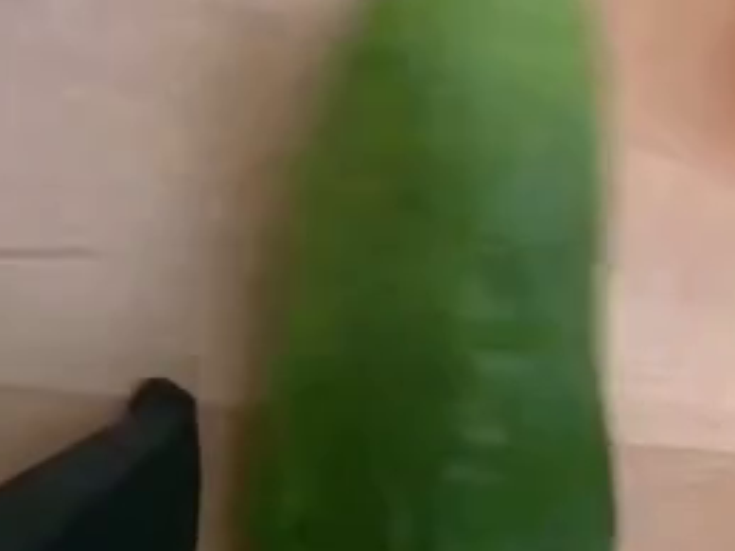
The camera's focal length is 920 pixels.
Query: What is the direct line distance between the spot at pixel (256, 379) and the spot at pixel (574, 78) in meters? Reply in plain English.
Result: Looks like 0.051 m.
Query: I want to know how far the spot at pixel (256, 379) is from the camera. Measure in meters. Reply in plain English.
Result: The spot at pixel (256, 379) sits about 0.107 m away.
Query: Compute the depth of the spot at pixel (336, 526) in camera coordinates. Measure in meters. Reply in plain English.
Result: Maybe 0.100 m.
